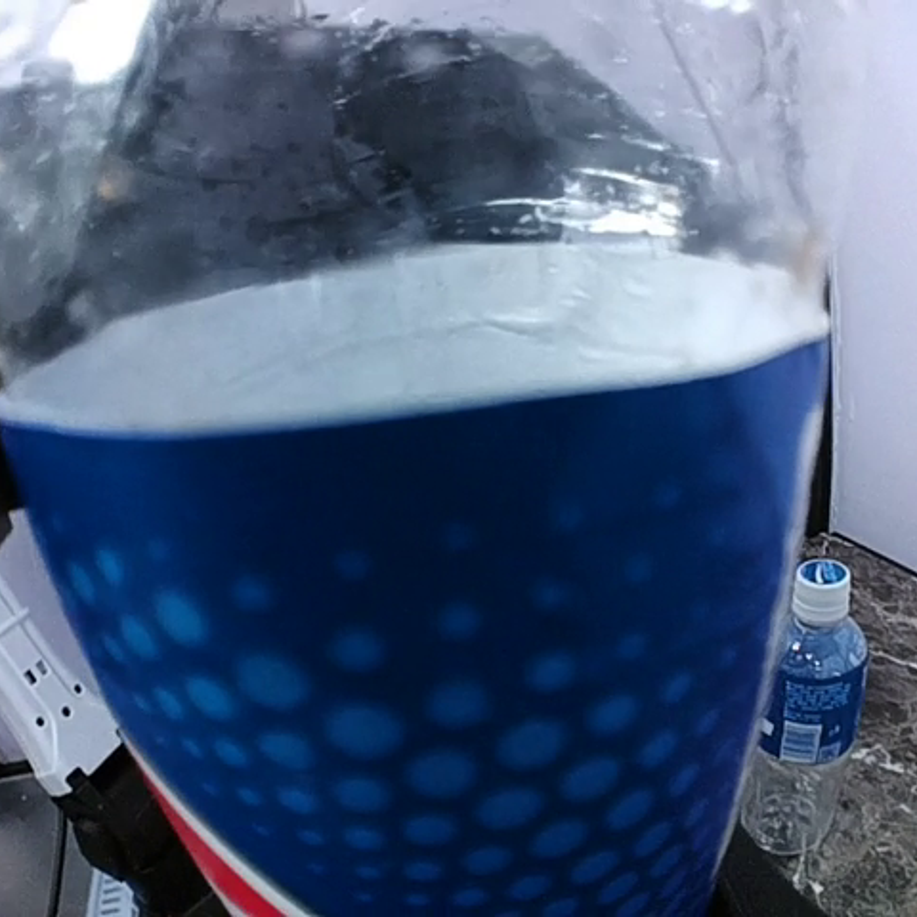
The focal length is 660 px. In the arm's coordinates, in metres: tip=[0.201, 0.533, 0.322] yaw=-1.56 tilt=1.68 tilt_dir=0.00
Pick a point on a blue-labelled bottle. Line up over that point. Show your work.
Blue-labelled bottle: at (805, 711)
Spot straight below the gripper: below the picture
Error right in the picture ≈ 0.133 m
Error up in the picture ≈ 0.177 m
Picture right, in the arm's axes = (cos(yaw), sin(yaw)) = (cos(-1.56), sin(-1.56)) = (0.011, -1.000)
Picture up, in the arm's axes = (-sin(yaw), cos(yaw)) = (1.000, 0.011)
Move = error right · picture right + error up · picture up = 0.133 · (0.011, -1.000) + 0.177 · (1.000, 0.011) = (0.178, -0.131) m
Goal = tip + move = (0.201, 0.533) + (0.178, -0.131) = (0.379, 0.402) m
Length of the move = √(0.178² + (-0.131)²) = 0.221 m
Already lined up (within 0.02 m)? 0.221 ≥ 0.02, so no
